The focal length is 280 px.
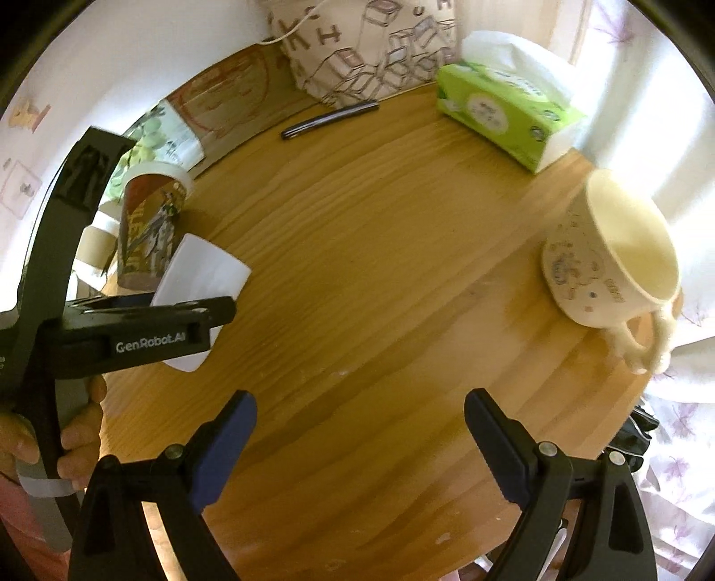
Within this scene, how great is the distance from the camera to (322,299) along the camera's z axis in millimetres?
193

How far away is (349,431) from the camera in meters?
0.167

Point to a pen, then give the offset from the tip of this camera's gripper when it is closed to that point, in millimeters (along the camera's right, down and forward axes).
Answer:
(331, 119), offset (-34, -246, 109)

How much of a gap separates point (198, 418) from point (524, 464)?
22.0cm

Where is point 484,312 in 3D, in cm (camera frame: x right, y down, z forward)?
(8.3, -0.2, 17.4)

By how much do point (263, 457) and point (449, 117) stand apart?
0.358m

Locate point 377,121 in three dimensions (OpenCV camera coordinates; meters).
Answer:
(0.017, -0.203, 0.237)

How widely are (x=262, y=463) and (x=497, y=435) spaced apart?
0.527 ft

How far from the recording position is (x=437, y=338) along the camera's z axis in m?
0.174

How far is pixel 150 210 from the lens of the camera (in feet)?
0.591

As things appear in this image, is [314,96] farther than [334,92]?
Yes

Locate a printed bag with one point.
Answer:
(371,49)

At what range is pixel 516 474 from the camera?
0.063 m

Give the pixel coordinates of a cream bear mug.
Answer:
(612, 250)

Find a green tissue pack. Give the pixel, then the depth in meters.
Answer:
(501, 112), 0.165 meters

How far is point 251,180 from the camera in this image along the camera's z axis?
0.782 feet

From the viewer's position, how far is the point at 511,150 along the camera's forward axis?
0.193 m

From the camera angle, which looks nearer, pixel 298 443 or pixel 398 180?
pixel 298 443

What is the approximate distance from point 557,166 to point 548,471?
0.930 feet

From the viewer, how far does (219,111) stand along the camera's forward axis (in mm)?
255
